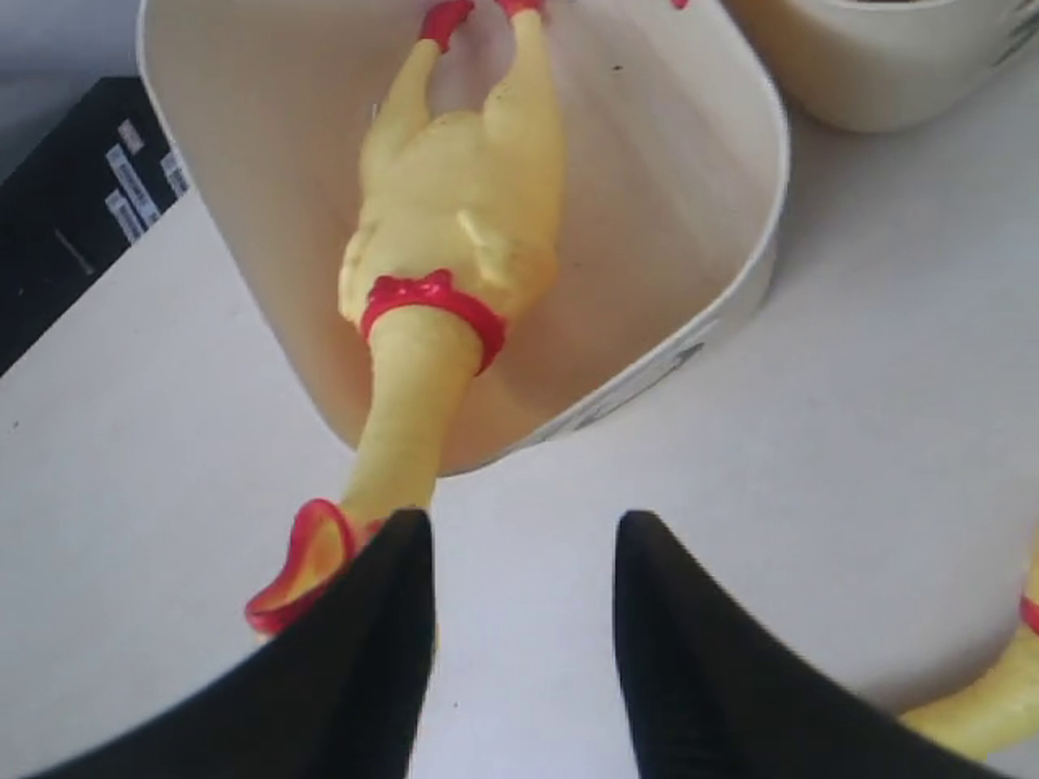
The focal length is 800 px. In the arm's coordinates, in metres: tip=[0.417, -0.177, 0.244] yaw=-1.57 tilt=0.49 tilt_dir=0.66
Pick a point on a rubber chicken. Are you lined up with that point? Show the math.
Rubber chicken: at (448, 258)
Spot straight below the gripper: (699, 436)
Offset right in the image ≈ -0.072 m
Offset up in the image ≈ 0.068 m
Image right, in the arm's axes = (cos(yaw), sin(yaw)) = (cos(-1.57), sin(-1.57)) = (0.001, -1.000)
Image up, in the arm's axes = (-sin(yaw), cos(yaw)) = (1.000, 0.001)
Move = offset right × image right + offset up × image up = -0.072 × (0.001, -1.000) + 0.068 × (1.000, 0.001) = (0.068, 0.072) m
New position = tip + move = (0.417, -0.177) + (0.068, 0.072) = (0.485, -0.105) m
Distance to move = √(0.068² + 0.072²) = 0.099 m
Lined up (within 0.02 m)? 0.099 ≥ 0.02, so no
